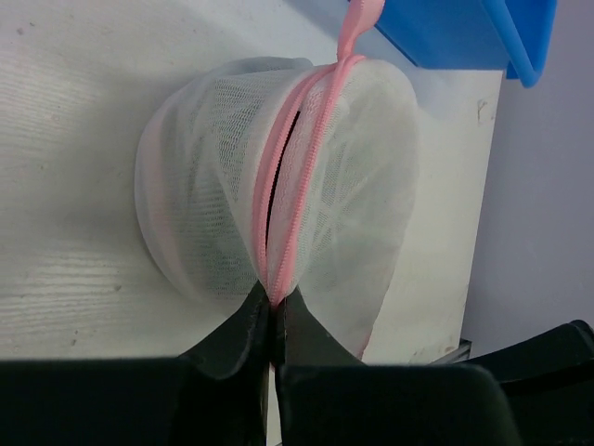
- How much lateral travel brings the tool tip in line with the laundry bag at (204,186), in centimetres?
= 3.5 left
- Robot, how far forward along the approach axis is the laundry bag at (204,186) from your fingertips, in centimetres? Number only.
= 3.8
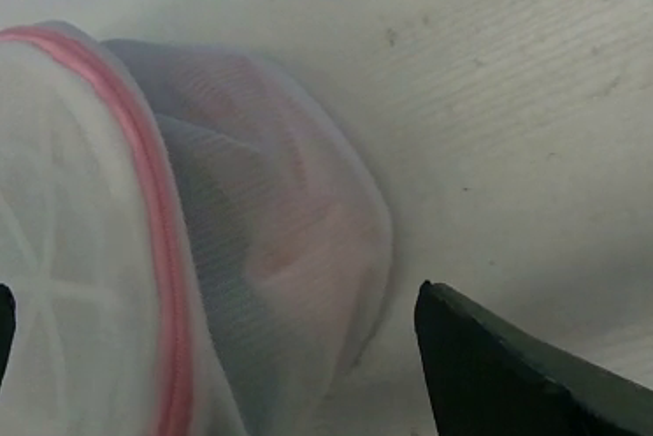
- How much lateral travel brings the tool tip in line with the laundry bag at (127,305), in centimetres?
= 2.4 left
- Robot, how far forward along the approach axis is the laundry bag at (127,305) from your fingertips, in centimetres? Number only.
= 0.9
